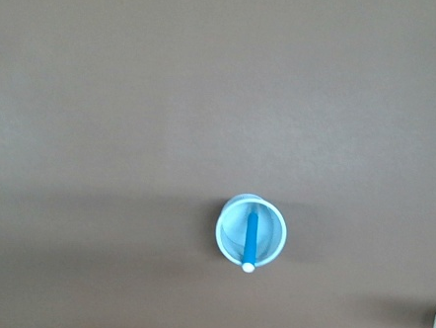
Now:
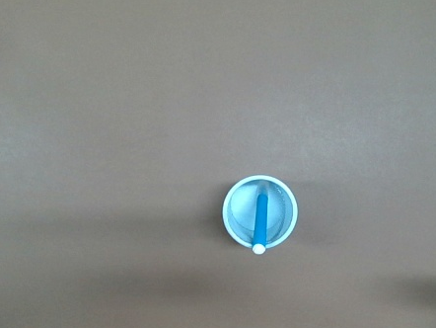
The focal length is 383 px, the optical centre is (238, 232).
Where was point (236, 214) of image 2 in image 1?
[227, 230]
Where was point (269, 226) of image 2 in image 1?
[258, 244]
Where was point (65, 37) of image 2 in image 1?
[71, 45]
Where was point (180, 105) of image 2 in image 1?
[179, 121]
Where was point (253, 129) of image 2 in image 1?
[248, 150]
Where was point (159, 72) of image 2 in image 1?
[161, 88]
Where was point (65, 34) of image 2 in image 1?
[71, 42]
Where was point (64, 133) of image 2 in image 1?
[63, 139]
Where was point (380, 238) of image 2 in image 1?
[359, 260]
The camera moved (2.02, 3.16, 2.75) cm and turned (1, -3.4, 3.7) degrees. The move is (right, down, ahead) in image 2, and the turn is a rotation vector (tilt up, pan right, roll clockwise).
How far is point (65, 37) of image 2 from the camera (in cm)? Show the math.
Same point in image 1: (71, 45)
Lens distortion: small
With the camera's turn undone = (71, 45) rotated by (-1, 3.4, -3.7) degrees = (88, 68)
Disparity in y = 68 − 37 = 31 px
Pixels from centre = 68 − 232 = -164 px
Depth = (focal length × move down − pixels from centre × move ahead) / disparity = (383 × 3.16 − (-164) × 2.75) / 31 = (1210.28 − (-451)) / 31 = 1661.28 / 31 = 53.6 cm
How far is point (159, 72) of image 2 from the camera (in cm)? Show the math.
Same point in image 1: (161, 88)
Lens distortion: small
With the camera's turn undone = (161, 88) rotated by (-1, 3.4, -3.7) degrees = (176, 102)
Disparity in y = 102 − 72 = 30 px
Pixels from centre = 102 − 232 = -130 px
Depth = (focal length × move down − pixels from centre × move ahead) / disparity = (383 × 3.16 − (-130) × 2.75) / 30 = (1210.28 − (-357.5)) / 30 = 1567.78 / 30 = 52.3 cm
